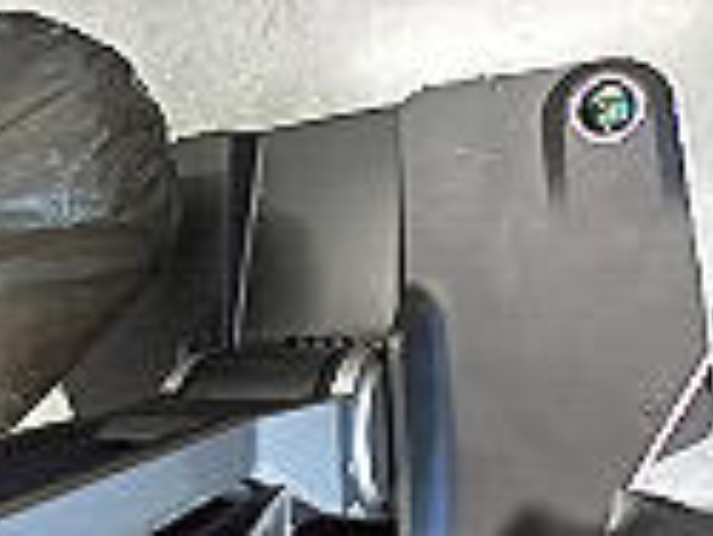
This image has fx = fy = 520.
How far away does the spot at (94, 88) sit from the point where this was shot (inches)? 14.4
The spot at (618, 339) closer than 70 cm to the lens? Yes.
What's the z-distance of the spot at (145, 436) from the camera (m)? 0.260
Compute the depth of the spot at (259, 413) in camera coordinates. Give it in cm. 28.3
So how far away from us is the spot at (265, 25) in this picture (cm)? 84.5
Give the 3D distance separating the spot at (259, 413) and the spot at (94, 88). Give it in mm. 254
